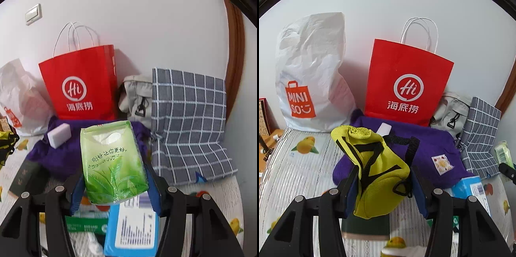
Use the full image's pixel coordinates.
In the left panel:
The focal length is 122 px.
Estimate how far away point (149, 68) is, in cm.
38.3
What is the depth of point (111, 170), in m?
0.097
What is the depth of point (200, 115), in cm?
28.8
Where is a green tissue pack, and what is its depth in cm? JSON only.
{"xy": [113, 162], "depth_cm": 10.1}
